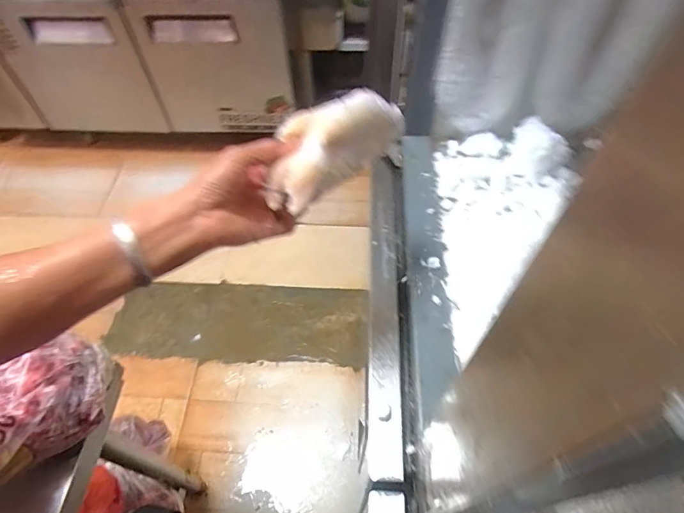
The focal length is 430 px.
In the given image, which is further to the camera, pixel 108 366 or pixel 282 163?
pixel 108 366

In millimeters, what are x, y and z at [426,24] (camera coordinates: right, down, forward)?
(123, -338, 629)

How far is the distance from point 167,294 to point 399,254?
1.157 m

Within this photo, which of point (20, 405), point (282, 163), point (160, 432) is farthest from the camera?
point (160, 432)

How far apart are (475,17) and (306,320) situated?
1158mm

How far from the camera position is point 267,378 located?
1.452m

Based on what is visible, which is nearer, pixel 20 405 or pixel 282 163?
pixel 282 163

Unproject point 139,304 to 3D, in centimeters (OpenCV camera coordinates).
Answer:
(-73.5, 17.5, 156.1)

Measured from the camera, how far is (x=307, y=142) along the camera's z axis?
395mm

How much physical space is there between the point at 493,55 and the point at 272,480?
1.243 m

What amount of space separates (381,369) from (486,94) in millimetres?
452

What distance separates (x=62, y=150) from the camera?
6.964 ft

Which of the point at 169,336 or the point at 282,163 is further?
the point at 169,336

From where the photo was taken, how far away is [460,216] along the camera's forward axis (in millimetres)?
663

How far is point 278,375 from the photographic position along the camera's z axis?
1458mm

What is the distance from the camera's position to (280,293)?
163.2 cm

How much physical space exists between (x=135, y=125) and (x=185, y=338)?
4.141 feet

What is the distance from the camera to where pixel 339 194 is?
70.66 inches

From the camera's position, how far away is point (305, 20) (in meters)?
1.704

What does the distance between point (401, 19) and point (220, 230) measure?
447 mm

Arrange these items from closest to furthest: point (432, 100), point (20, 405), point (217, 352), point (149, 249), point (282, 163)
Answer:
point (149, 249) → point (282, 163) → point (20, 405) → point (432, 100) → point (217, 352)

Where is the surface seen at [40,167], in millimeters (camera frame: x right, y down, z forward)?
(-1518, -449, 2169)

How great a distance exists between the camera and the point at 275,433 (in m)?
1.356
